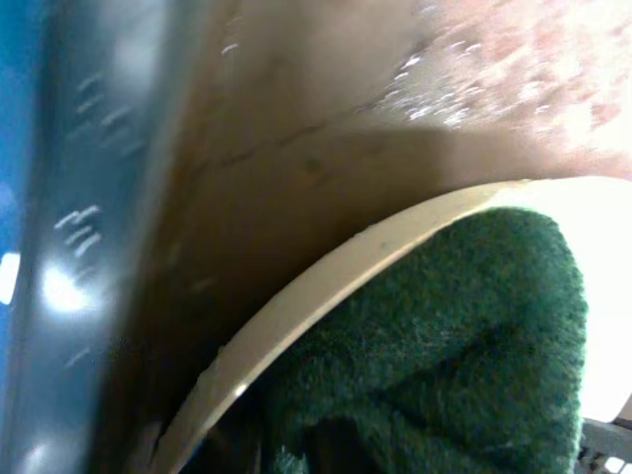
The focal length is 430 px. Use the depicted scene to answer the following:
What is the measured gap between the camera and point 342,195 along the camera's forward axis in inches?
3.48

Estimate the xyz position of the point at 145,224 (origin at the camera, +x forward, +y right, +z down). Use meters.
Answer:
(0.069, -0.028, -0.002)

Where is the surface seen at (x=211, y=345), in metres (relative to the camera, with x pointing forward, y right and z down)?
(0.087, -0.022, 0.022)

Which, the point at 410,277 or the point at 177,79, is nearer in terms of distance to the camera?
the point at 177,79

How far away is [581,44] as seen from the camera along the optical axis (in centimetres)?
10.5

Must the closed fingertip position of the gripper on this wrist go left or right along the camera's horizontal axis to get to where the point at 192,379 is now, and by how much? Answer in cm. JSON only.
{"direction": "left", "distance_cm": 1.8}

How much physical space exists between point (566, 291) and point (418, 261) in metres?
0.04

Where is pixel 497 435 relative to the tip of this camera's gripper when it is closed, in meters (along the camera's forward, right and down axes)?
(0.004, 0.049, 0.011)

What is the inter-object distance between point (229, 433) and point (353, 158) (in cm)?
5.5

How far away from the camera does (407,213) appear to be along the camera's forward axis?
9.6 centimetres

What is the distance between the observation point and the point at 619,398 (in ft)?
0.61

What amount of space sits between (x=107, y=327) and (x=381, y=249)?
5.3cm

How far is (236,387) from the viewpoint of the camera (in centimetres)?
7.5

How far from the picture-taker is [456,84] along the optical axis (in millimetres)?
91

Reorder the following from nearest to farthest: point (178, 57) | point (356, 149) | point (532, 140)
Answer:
point (178, 57) → point (356, 149) → point (532, 140)

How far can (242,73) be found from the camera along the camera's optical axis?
0.222 ft

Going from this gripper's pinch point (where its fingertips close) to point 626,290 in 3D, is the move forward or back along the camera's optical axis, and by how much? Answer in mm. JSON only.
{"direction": "forward", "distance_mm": 71}

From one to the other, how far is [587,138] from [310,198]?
0.09 m

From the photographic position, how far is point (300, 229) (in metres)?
0.09

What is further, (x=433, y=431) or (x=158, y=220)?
(x=433, y=431)

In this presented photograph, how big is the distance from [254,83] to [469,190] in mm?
61

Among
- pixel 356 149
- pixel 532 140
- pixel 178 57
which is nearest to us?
pixel 178 57

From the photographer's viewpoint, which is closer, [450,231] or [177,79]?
[177,79]

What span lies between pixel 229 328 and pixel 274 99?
0.05 m

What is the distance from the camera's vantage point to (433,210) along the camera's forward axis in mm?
96

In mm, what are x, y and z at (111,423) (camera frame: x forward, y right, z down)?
(81, -40, 37)

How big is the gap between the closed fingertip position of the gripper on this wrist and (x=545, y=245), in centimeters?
6.6
